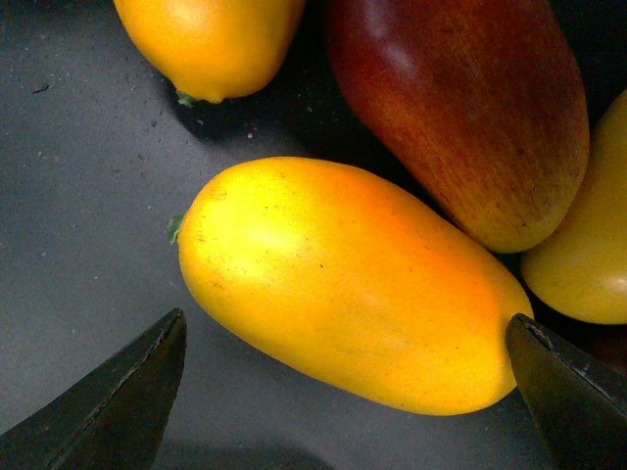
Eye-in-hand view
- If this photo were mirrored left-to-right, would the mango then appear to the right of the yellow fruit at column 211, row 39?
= no
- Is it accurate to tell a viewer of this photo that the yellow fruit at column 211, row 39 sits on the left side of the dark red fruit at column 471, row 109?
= yes
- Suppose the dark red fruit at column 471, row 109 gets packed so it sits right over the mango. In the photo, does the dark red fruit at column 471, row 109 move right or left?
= left
